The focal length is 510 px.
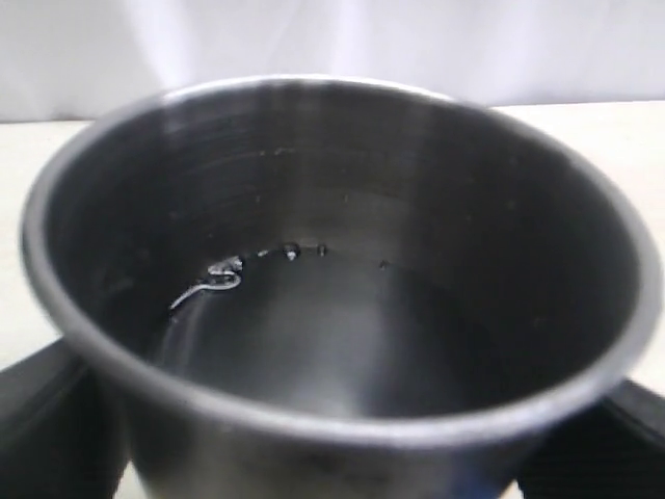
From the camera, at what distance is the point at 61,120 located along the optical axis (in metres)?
0.387

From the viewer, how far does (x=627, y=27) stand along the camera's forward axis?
0.482 m

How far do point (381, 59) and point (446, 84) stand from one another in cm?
7.1

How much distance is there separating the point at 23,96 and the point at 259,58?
171 mm

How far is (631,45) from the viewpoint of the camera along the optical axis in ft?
1.622

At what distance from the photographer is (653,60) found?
512 millimetres

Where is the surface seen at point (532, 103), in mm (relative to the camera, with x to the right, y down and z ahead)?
(198, -120, 504)

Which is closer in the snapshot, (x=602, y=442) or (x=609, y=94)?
(x=602, y=442)

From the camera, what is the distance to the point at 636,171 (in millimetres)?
389

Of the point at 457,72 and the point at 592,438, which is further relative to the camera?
the point at 457,72

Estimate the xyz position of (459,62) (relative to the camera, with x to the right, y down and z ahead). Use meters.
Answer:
(0.115, -0.145, 0.455)

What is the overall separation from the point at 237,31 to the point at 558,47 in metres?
0.294

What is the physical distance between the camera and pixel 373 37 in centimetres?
41.8

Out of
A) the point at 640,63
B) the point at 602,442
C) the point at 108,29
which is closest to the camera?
the point at 602,442

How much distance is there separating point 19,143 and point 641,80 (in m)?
0.563

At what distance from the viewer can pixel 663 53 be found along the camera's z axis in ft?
1.671

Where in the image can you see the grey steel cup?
(333,301)

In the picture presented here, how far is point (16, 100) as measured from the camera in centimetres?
37.0
